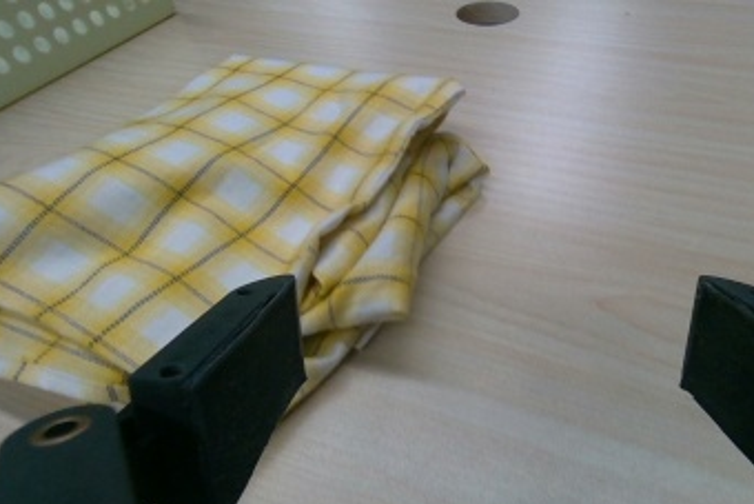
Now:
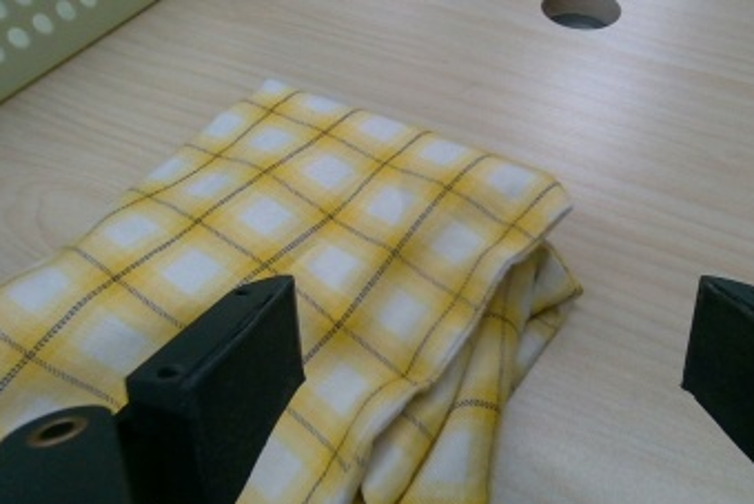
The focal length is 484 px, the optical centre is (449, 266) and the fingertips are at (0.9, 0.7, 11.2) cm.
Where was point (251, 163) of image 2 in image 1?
[222, 95]
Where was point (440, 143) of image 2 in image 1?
[368, 74]
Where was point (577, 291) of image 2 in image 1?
[484, 169]
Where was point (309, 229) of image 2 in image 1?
[268, 130]
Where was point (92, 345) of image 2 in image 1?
[99, 200]
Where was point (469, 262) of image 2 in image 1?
[390, 134]
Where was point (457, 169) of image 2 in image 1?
[381, 82]
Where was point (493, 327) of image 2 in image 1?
[413, 179]
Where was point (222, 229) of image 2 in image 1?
[200, 129]
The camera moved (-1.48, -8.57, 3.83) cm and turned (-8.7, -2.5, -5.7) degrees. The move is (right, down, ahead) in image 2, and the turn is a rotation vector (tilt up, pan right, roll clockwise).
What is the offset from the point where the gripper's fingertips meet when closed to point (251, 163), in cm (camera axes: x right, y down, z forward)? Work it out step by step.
In image 1: (222, 95)
Lens distortion: small
With the camera's turn undone = (222, 95) rotated by (8.7, 2.5, 5.7) degrees = (255, -11)
Disparity in y = -11 - 163 = -174 px
Pixels from centre = -11 - 266 = -277 px
Depth = (focal length * move down - pixels from centre * move ahead) / disparity = (484 * (-8.57) - (-277) * 3.83) / (-174) = (-4147.88 - (-1060.91)) / (-174) = -3086.97 / (-174) = 17.7 cm
Right of the camera = (x - centre x) * depth / focal length = (251 - 449) * 17.7 / 484 = -7.2 cm
Down from the camera = (y - centre y) * depth / focal length = (163 - 266) * 17.7 / 484 = -3.8 cm
From the fingertips = (right, down, depth) - fingertips = (-7.2, -3.8, 17.7) - (0.9, 0.7, 11.2) = (-8.1, -4.5, 6.5) cm
Between the fingers? no
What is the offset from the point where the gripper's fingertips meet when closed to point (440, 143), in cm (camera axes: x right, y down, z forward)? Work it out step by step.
In image 1: (368, 74)
Lens distortion: small
With the camera's turn undone = (368, 74) rotated by (8.7, 2.5, 5.7) degrees = (409, -23)
Disparity in y = -23 - 143 = -166 px
Pixels from centre = -23 - 266 = -289 px
Depth = (focal length * move down - pixels from centre * move ahead) / disparity = (484 * (-8.57) - (-289) * 3.83) / (-166) = (-4147.88 - (-1106.87)) / (-166) = -3041.01 / (-166) = 18.3 cm
Right of the camera = (x - centre x) * depth / focal length = (440 - 449) * 18.3 / 484 = -0.3 cm
Down from the camera = (y - centre y) * depth / focal length = (143 - 266) * 18.3 / 484 = -4.7 cm
From the fingertips = (right, down, depth) - fingertips = (-0.3, -4.7, 18.3) - (0.9, 0.7, 11.2) = (-1.2, -5.4, 7.1) cm
Between the fingers? no
